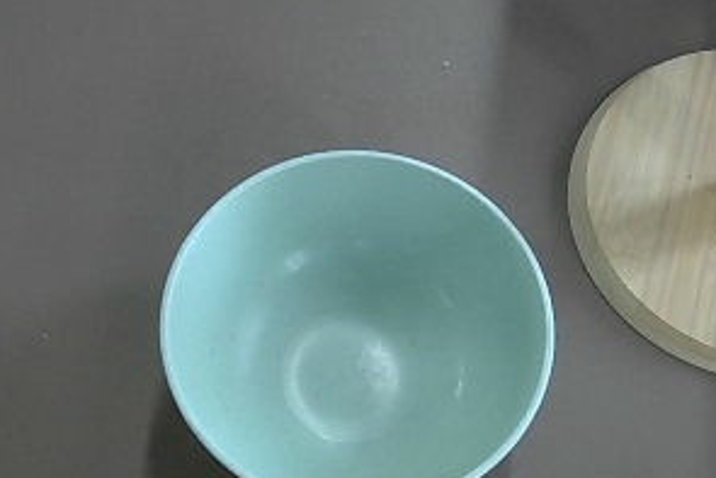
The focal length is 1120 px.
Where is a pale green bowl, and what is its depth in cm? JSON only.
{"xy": [358, 323], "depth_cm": 42.8}
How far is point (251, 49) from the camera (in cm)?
48.8
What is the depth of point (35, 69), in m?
0.479
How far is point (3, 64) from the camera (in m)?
0.480
